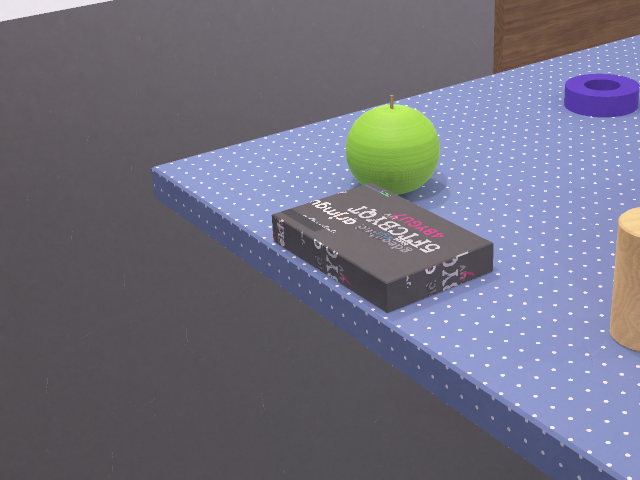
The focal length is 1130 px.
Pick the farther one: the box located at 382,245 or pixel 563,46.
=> pixel 563,46
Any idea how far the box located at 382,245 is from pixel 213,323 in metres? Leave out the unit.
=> 1.82
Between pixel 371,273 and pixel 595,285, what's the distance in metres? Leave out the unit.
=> 0.14
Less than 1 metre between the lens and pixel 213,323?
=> Nope.
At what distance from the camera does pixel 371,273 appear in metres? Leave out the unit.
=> 0.70
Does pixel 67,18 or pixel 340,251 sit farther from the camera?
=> pixel 67,18
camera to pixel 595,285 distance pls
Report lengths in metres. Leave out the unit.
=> 0.72
